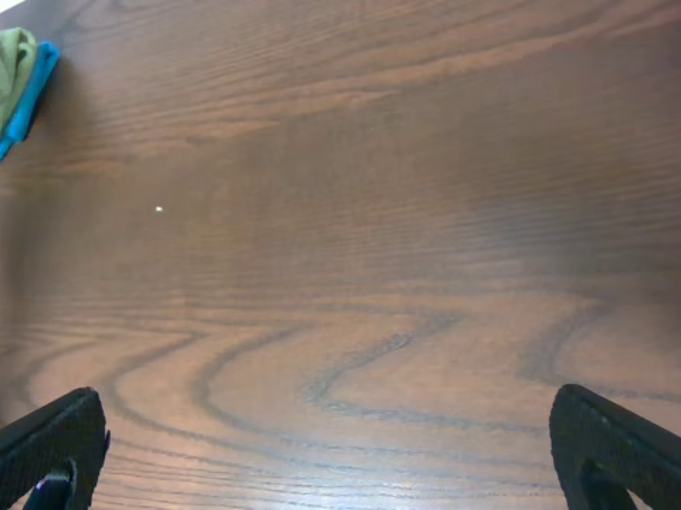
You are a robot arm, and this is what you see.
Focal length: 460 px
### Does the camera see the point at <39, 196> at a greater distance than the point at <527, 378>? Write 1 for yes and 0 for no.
1

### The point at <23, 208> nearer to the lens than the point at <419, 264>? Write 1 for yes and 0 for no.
0

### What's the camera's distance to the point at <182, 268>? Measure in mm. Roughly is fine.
~391 mm

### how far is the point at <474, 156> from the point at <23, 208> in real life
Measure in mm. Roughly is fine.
~489 mm

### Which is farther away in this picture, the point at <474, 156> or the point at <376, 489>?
The point at <474, 156>

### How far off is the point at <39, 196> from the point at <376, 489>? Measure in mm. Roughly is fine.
~471 mm

